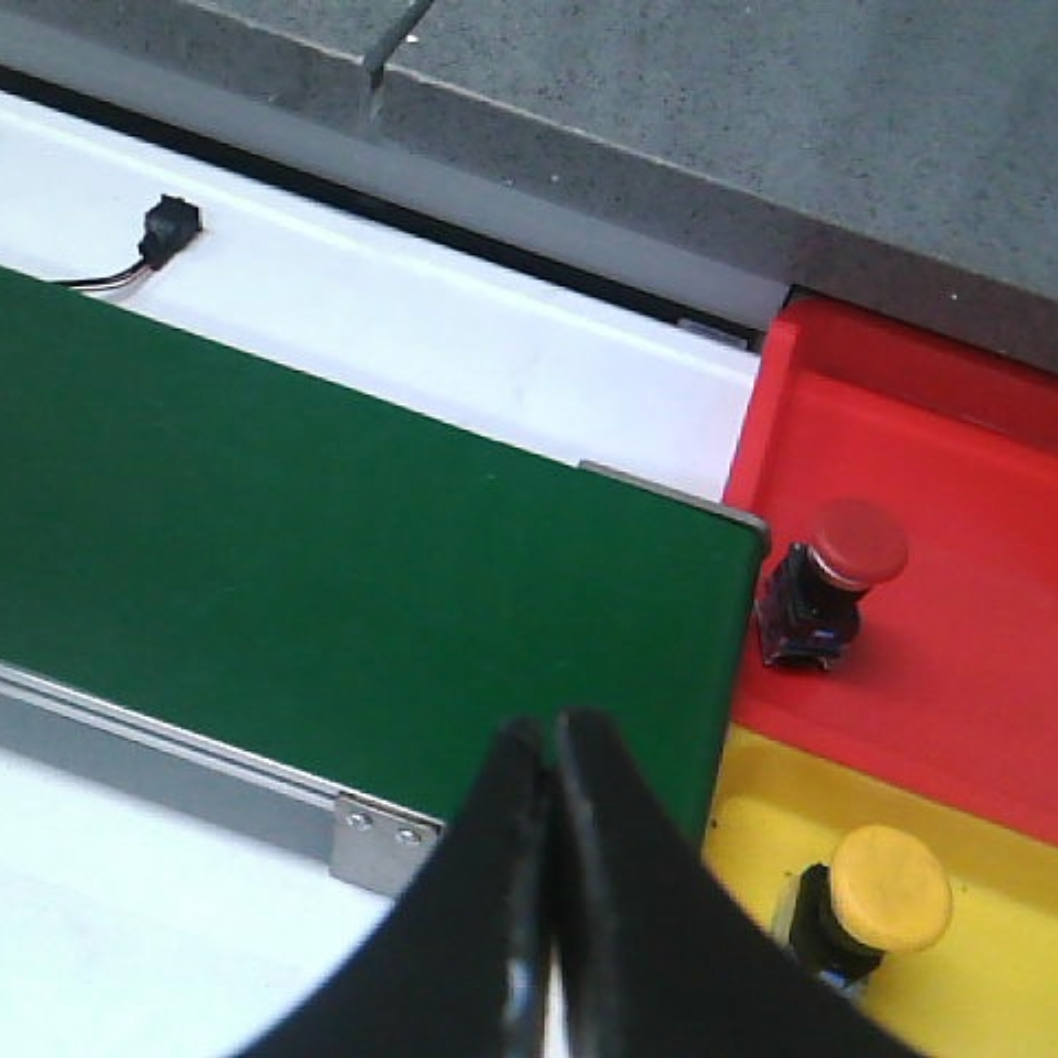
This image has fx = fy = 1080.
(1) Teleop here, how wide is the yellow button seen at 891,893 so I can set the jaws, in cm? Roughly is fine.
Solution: 4 cm
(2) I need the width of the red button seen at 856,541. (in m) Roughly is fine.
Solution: 0.04 m
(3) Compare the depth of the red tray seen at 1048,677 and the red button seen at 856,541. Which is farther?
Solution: the red tray
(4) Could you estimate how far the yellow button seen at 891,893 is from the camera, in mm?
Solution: 328 mm
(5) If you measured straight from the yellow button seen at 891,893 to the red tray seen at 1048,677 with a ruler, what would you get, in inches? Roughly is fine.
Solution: 8 in
